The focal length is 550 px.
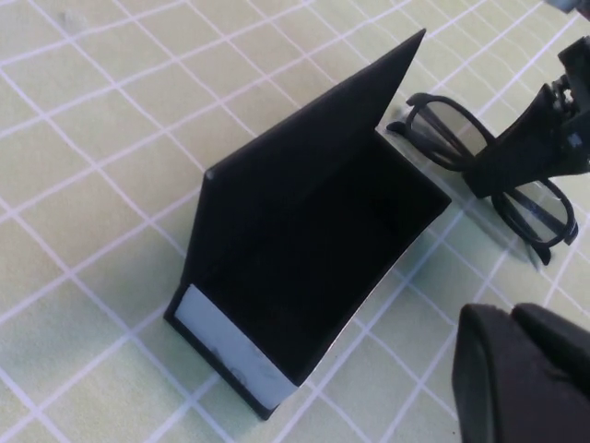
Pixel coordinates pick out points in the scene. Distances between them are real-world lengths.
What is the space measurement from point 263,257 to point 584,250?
25.1 cm

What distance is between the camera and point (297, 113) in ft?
0.710

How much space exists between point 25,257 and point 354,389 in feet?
0.536

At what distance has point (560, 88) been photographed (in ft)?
1.052

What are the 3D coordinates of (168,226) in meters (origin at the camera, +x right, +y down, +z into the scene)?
(-0.062, -0.001, 0.282)

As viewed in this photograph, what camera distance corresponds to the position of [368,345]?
29.0 cm

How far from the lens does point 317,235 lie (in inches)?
11.96

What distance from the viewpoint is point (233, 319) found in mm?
225

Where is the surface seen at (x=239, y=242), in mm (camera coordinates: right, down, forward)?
(-24, 6, 256)

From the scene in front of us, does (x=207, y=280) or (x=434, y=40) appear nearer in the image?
(x=207, y=280)

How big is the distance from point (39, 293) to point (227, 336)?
0.273 feet

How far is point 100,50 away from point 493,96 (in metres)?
0.313

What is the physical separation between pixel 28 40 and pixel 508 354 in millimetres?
312

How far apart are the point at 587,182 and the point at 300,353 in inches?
12.37

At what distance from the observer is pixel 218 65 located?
0.357m

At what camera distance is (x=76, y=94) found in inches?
11.91

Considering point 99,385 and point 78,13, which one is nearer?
point 99,385

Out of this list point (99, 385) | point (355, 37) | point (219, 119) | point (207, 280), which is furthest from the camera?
point (355, 37)

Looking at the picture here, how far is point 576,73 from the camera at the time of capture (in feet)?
0.993

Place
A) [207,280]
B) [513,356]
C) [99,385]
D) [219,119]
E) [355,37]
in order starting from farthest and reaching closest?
[355,37], [219,119], [207,280], [99,385], [513,356]

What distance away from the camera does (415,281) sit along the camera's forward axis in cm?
32.6

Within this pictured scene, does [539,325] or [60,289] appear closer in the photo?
[539,325]

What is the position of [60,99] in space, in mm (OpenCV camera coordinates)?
(-122, -69, 297)
